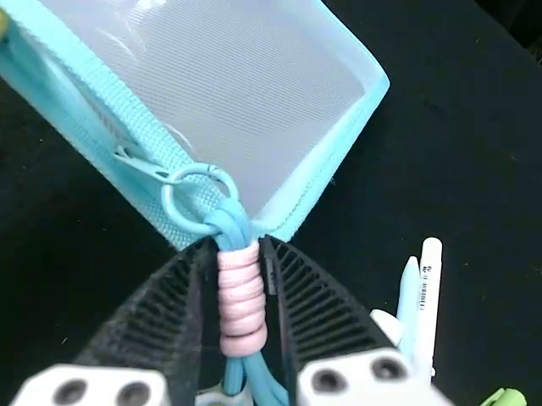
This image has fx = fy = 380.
(1) depth of the point at column 179, row 341
Solution: Roughly 8.4 cm from the viewpoint.
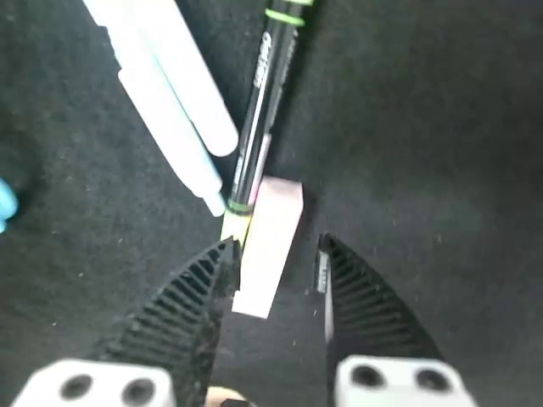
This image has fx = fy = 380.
(2) depth of the pink eraser at pixel column 270, row 238
Solution: Roughly 14.3 cm from the viewpoint.
